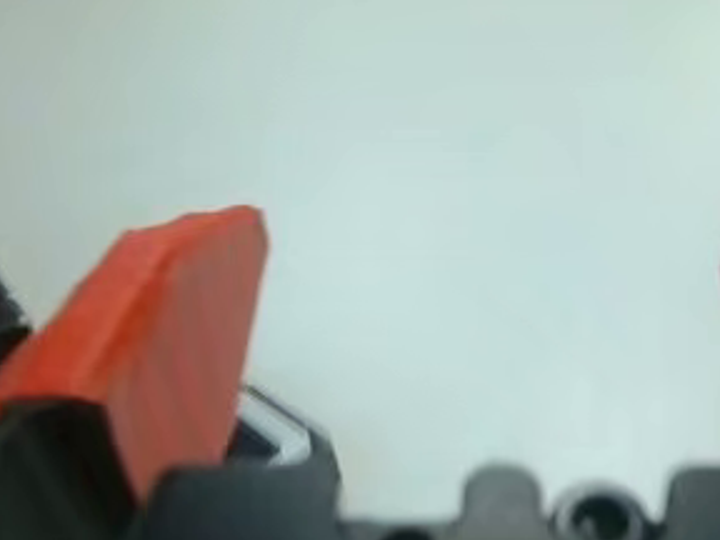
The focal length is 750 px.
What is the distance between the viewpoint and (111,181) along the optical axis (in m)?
0.408

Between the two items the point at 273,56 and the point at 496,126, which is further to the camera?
the point at 273,56

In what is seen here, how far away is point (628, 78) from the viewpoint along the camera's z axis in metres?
0.426

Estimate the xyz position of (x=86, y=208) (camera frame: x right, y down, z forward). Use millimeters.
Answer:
(-129, -29, 388)

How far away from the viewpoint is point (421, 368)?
260 mm

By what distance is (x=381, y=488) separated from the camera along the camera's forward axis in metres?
0.222

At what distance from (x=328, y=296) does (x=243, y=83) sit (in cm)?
23.2

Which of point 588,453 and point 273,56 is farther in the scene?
point 273,56

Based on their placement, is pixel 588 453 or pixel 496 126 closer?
pixel 588 453

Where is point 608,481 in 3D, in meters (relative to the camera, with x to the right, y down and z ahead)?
(0.073, 0.062, 0.209)

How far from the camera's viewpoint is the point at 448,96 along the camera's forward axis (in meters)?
0.437

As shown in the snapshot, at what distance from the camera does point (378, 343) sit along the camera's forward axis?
27.6 centimetres

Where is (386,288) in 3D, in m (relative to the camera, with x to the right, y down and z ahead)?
(0.011, 0.008, 0.302)

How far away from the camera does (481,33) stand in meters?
0.512

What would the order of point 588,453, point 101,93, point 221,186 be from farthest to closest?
point 101,93
point 221,186
point 588,453

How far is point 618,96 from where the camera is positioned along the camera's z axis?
409 mm

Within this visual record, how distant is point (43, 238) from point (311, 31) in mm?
260

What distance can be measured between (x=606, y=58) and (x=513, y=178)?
0.152 metres

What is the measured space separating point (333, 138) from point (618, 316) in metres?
0.203

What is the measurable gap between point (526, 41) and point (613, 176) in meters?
0.181

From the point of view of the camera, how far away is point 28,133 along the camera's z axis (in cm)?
46.8

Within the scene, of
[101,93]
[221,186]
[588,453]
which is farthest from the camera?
[101,93]

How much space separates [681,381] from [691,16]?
1.168ft
